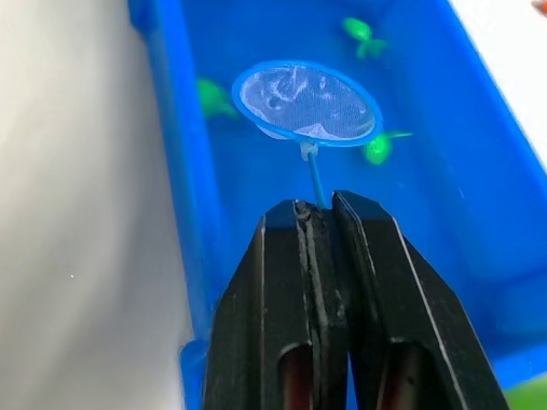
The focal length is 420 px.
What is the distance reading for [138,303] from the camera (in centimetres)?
19.2

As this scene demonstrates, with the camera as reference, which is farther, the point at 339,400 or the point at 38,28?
the point at 38,28

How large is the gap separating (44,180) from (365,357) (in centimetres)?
19.0

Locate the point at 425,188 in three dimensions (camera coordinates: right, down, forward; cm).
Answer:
(9.5, -1.0, 25.9)

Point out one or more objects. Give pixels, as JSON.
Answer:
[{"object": "net", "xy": [308, 103]}]

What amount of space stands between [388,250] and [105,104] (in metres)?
0.21

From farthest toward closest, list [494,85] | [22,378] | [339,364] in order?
1. [494,85]
2. [22,378]
3. [339,364]

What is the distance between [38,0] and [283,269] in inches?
10.29

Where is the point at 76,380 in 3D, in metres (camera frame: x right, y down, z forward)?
(-0.078, 0.069, 0.171)

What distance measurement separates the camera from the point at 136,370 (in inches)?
7.05

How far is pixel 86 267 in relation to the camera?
0.19 m

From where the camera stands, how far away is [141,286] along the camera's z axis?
0.20 m

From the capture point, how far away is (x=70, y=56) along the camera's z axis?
235 millimetres

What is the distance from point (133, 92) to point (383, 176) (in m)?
0.15

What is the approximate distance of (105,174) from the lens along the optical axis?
0.700 feet

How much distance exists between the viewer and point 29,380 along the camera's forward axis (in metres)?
0.17

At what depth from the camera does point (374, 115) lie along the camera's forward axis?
0.666ft

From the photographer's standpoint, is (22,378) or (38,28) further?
(38,28)
